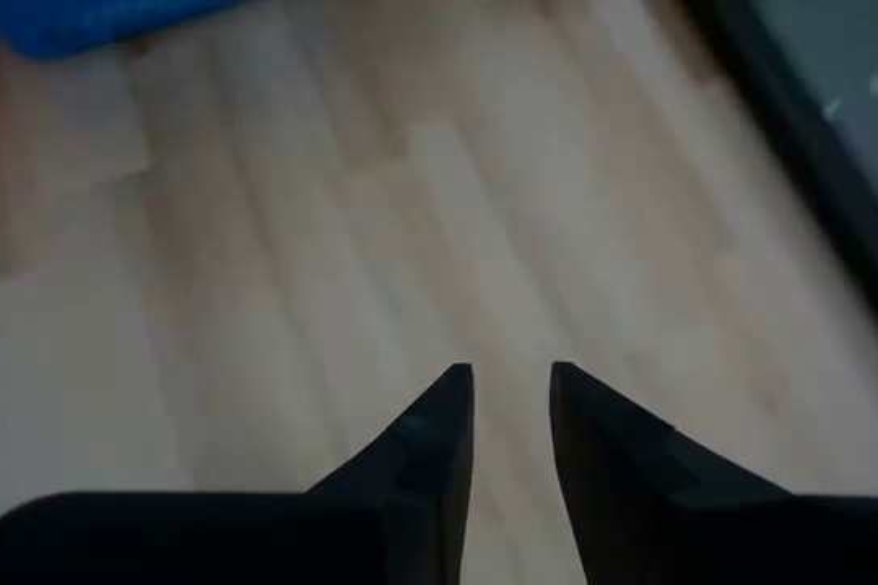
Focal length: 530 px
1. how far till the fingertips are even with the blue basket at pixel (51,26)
Around 11.8 centimeters.
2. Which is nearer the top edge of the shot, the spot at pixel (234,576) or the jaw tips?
The jaw tips.
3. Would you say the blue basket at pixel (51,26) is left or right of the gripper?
Left.
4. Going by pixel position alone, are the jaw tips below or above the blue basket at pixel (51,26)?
Below.
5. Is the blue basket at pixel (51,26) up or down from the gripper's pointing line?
Up.
